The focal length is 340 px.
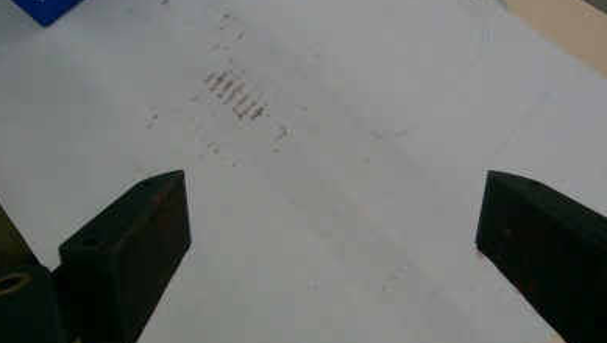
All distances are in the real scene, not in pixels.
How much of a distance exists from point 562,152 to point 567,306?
29.6 cm

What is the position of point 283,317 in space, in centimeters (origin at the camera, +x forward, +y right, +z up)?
(27.4, -1.6, -11.7)

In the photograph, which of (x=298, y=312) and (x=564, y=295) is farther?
(x=298, y=312)

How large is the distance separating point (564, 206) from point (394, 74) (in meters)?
0.280

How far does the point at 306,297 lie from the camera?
0.912 feet

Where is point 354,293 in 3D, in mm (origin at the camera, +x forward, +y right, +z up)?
(277, 42, -99)

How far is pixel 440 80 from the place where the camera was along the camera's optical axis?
32.9 centimetres

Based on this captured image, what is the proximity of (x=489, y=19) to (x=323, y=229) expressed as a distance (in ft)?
0.906

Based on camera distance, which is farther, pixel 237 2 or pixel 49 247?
pixel 237 2

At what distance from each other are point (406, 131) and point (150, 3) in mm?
309

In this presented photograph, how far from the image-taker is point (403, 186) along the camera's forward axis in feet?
0.986

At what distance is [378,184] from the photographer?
30.2cm

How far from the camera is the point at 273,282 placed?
0.925 feet

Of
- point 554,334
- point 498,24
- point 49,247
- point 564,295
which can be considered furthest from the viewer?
point 498,24

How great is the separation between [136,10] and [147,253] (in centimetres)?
38.5

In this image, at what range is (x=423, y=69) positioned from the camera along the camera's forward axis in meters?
0.333

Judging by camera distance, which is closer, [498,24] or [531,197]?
[531,197]

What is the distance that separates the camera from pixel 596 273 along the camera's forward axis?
0.209 feet

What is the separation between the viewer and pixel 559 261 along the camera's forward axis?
2.83 inches

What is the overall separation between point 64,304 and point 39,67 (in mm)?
396

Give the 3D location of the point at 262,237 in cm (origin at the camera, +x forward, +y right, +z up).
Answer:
(29.3, -3.5, -5.7)

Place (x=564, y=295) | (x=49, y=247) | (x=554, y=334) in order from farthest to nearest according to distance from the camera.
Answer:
(x=49, y=247) → (x=554, y=334) → (x=564, y=295)

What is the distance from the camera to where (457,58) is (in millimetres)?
335
